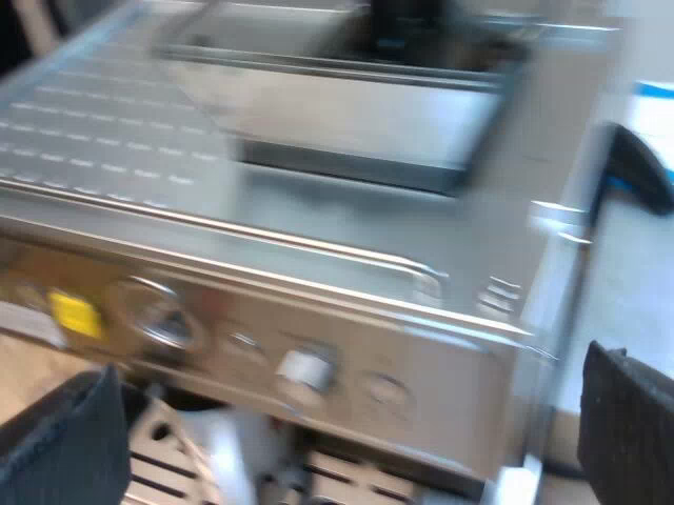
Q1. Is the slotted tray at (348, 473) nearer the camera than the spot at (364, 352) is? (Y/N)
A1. N

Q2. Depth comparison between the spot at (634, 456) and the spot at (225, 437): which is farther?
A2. spot at (225, 437)

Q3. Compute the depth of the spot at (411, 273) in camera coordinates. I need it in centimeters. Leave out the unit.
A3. 23.2

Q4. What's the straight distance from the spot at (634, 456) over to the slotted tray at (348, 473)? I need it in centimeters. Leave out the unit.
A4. 41.1

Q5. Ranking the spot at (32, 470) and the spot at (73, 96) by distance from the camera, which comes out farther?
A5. spot at (73, 96)

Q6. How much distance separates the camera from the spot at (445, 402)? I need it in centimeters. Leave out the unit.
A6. 24.5

